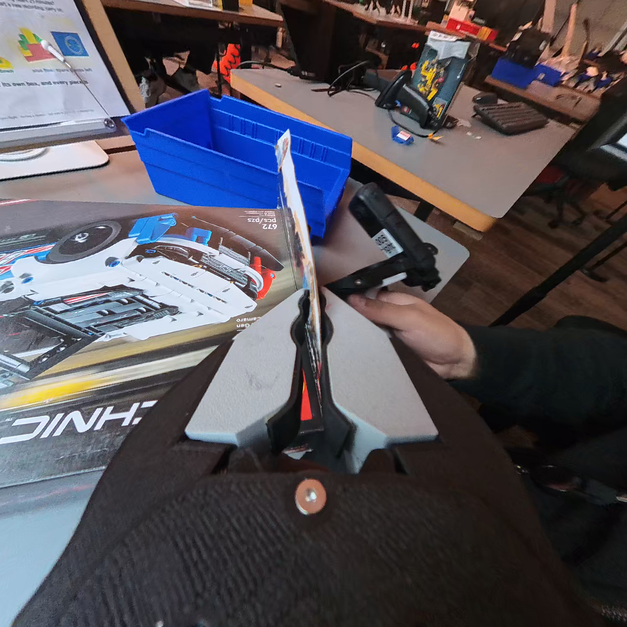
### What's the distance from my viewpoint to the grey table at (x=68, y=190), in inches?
approx. 15.4 in

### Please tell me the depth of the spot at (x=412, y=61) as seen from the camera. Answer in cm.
approx. 333.3 cm

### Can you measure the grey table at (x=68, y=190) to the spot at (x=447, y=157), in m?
approx. 0.732 m

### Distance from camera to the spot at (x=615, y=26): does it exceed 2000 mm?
yes

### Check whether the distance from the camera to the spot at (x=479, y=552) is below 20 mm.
no

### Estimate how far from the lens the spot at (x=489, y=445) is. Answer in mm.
approx. 62 mm

